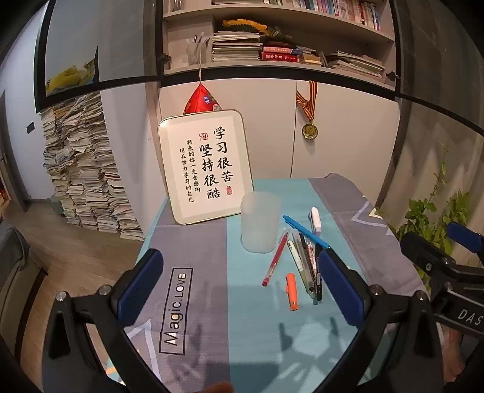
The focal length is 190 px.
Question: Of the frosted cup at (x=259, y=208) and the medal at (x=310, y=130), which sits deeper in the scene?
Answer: The farther one is the medal.

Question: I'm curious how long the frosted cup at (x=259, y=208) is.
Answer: 11.1 cm end to end.

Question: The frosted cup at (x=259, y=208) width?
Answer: Roughly 6.1 cm.

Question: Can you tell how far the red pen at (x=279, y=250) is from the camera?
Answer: Maybe 33.5 cm.

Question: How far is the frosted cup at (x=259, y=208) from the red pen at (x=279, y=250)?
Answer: 9.0 cm

